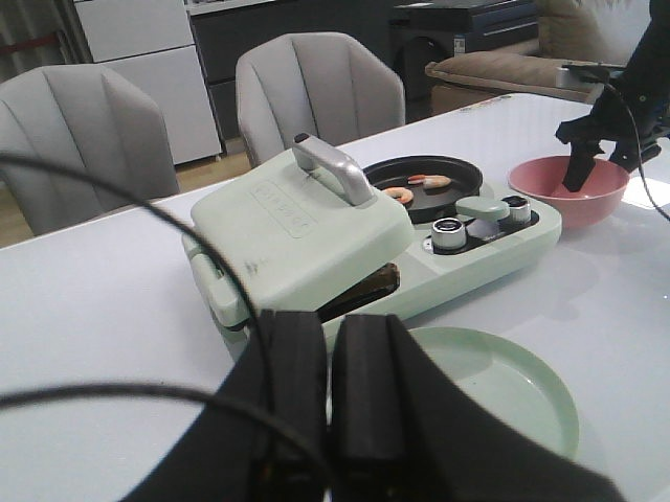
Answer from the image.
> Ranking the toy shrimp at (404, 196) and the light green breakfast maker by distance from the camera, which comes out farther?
the toy shrimp
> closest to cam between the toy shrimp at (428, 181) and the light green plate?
the light green plate
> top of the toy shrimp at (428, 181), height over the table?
roughly 0.066 m
